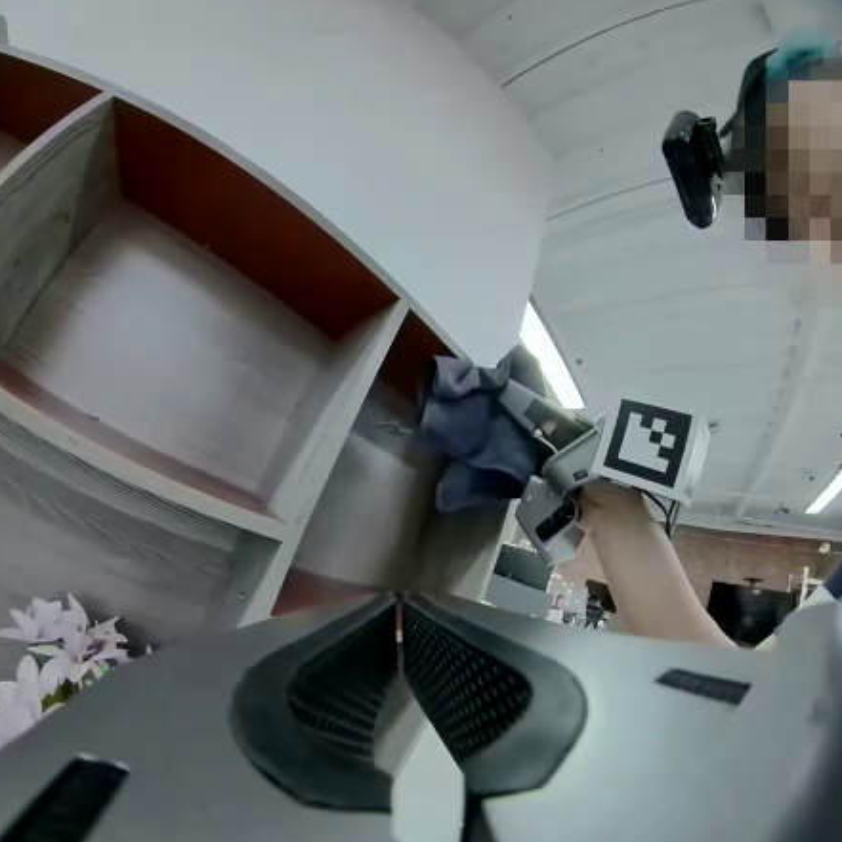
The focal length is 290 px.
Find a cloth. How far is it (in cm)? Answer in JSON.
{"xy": [487, 447], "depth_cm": 28.4}
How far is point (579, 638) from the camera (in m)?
0.063
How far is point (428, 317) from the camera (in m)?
0.249
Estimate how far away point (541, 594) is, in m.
1.916
